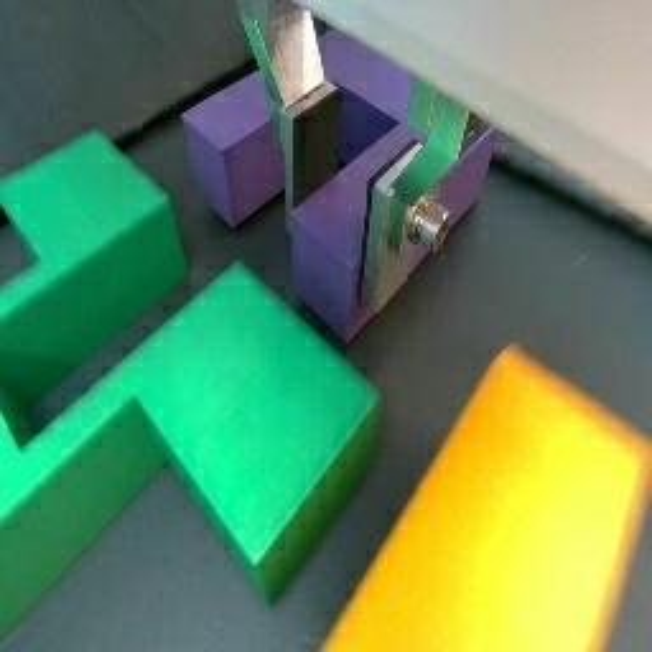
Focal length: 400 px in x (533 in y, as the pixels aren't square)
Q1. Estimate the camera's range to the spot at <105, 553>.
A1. Approximately 4.6 in.

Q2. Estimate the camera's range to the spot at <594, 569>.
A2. Approximately 3.1 in.

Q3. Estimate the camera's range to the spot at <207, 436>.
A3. Approximately 4.0 in.

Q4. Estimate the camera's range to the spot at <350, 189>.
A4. Approximately 6.2 in.

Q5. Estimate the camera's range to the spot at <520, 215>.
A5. Approximately 7.6 in.

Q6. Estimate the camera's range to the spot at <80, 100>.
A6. Approximately 8.3 in.

